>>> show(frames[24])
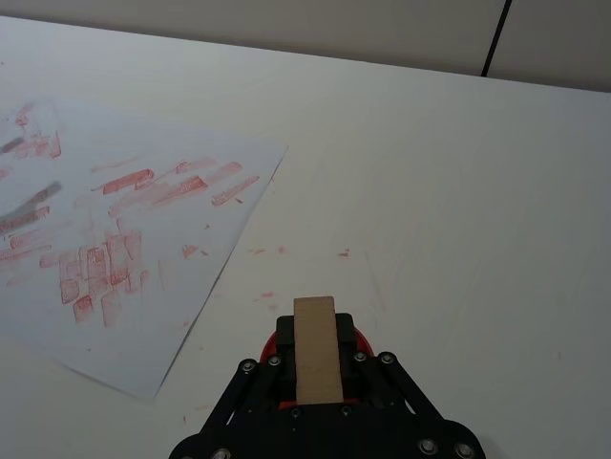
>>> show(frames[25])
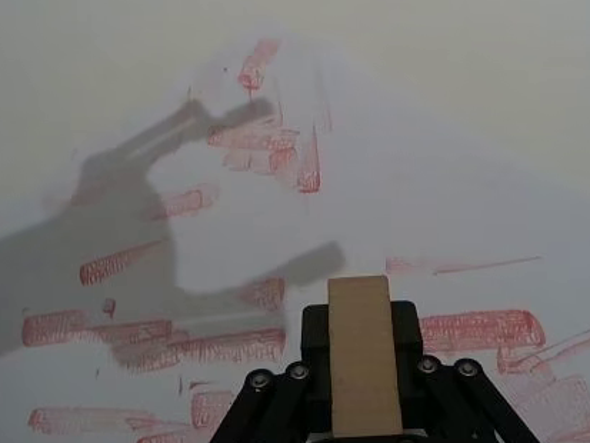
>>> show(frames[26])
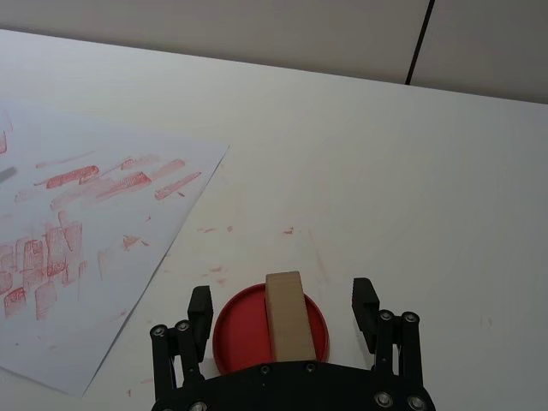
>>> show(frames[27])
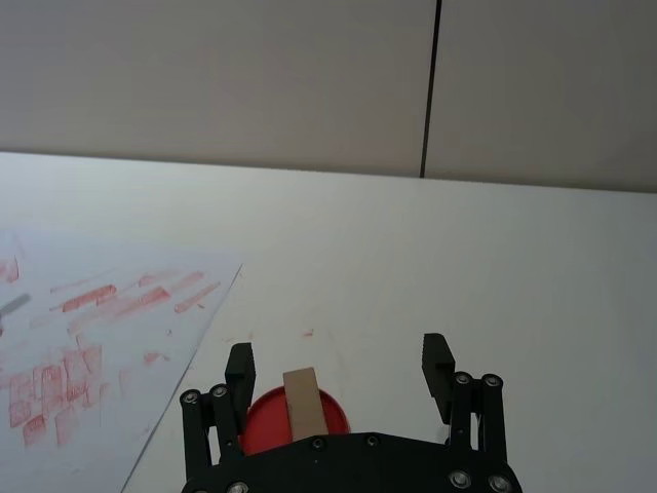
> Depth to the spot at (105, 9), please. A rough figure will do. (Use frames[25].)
about 31 centimeters
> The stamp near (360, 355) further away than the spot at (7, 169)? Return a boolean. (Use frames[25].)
false
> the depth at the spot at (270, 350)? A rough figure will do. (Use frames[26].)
about 19 centimeters
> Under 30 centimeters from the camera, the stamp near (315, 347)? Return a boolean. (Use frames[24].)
true
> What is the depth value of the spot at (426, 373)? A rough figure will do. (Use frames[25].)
about 14 centimeters
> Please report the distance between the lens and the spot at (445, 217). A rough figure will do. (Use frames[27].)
about 41 centimeters
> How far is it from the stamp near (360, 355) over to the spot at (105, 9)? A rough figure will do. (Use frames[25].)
about 26 centimeters
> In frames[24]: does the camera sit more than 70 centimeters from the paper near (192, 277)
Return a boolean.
false
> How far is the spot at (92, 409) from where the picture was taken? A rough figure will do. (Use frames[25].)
about 21 centimeters
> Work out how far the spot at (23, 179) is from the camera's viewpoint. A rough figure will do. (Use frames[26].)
about 29 centimeters
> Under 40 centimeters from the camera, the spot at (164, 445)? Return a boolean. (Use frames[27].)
true
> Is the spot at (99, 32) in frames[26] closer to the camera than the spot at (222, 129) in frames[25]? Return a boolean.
false
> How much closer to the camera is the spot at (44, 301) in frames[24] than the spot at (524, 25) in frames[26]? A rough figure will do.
5 centimeters
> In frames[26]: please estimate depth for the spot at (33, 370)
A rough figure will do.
about 20 centimeters
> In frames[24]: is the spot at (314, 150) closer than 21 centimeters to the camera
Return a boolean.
false
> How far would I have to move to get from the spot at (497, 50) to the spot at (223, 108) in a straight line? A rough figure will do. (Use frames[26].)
about 28 centimeters
